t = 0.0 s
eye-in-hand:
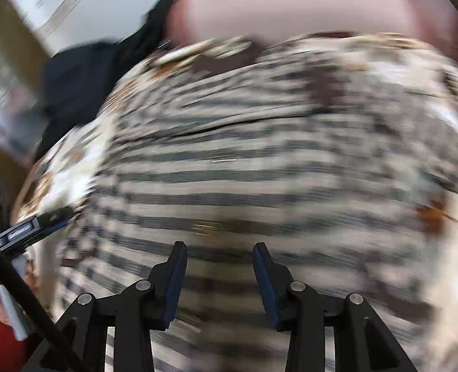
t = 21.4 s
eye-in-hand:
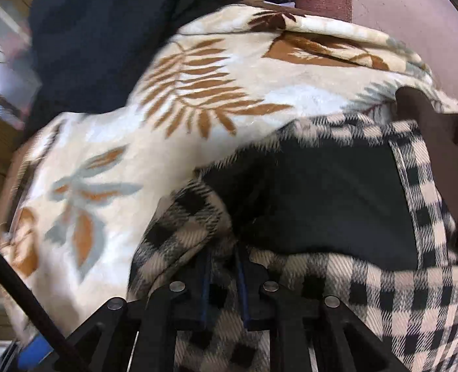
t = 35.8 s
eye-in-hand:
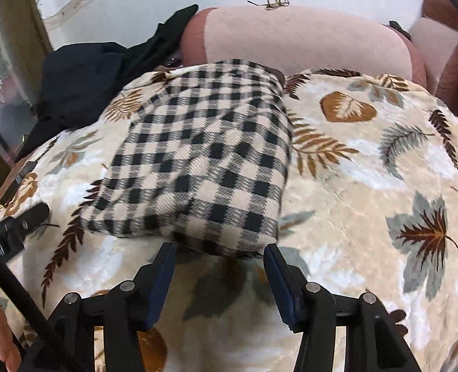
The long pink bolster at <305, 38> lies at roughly 45 centimeters from the camera.
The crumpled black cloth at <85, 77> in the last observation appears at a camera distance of 39 centimeters.
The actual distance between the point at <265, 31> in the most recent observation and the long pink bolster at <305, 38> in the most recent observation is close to 12 centimeters.
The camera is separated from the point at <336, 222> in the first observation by 16 centimeters.
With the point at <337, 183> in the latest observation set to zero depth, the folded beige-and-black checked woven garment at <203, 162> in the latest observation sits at -6 centimeters.
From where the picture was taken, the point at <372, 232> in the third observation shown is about 17 centimeters away.
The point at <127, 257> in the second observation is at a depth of 13 centimeters.
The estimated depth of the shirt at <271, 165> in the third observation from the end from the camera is 22 centimeters.
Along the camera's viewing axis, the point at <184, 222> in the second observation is 10 centimeters out.
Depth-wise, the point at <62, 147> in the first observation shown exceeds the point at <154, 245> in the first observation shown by 24 centimeters.
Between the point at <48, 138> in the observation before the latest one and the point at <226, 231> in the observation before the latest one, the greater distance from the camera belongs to the point at <48, 138> in the observation before the latest one.
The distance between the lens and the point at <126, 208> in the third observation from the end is 24 centimeters.
